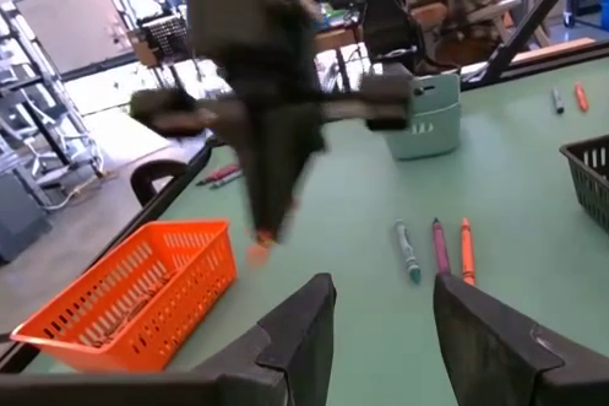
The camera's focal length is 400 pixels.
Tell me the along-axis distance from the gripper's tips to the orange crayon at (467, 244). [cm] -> 20.4 cm.
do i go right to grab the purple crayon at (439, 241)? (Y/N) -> Y.
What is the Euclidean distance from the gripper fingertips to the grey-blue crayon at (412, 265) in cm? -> 21.5 cm.
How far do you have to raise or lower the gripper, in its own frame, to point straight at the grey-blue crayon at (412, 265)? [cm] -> Down: 8.5 cm.
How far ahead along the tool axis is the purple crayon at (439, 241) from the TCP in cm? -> 21.9 cm.
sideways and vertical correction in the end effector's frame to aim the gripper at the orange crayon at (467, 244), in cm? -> Right: 8.8 cm, then down: 7.1 cm.
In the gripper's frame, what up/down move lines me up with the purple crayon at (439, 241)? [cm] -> Down: 7.4 cm.
